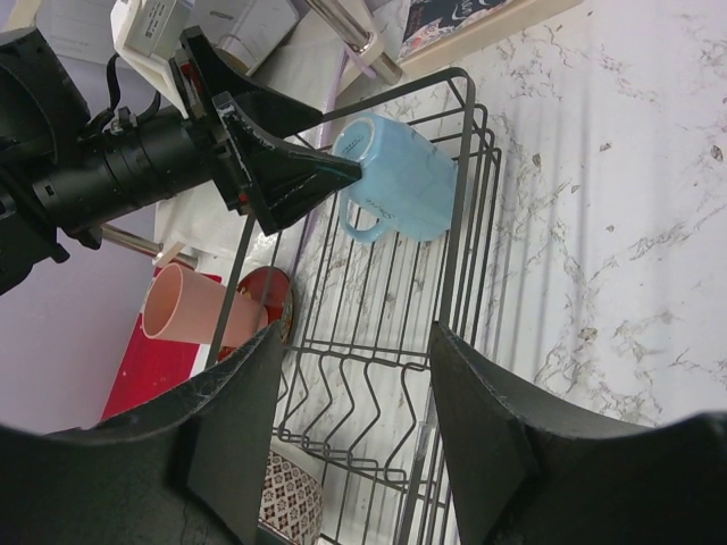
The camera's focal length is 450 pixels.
Taking the point where the gripper's fingers meet when closed as the origin, give the x, y, z location of the light blue mug in cm along the camera axes, x forward, y right, z up. -> 20.2, 3.8, 9.1
